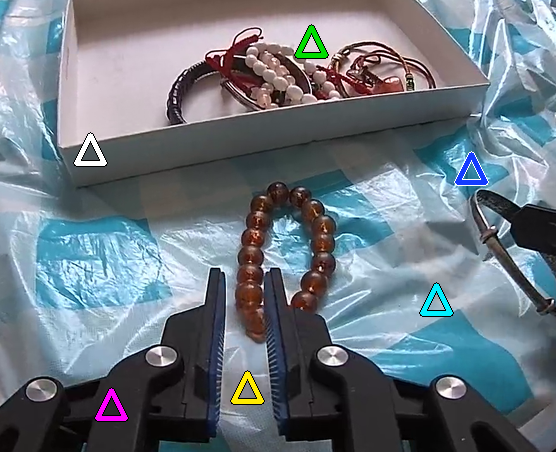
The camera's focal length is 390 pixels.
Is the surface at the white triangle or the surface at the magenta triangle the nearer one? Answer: the surface at the magenta triangle
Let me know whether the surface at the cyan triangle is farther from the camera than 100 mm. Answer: yep
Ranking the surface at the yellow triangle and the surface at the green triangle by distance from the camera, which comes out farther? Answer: the surface at the green triangle
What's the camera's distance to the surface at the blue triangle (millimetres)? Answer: roughly 225 mm
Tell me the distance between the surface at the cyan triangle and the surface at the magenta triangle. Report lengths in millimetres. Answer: roughly 140 mm
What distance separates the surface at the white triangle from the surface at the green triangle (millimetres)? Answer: roughly 200 mm
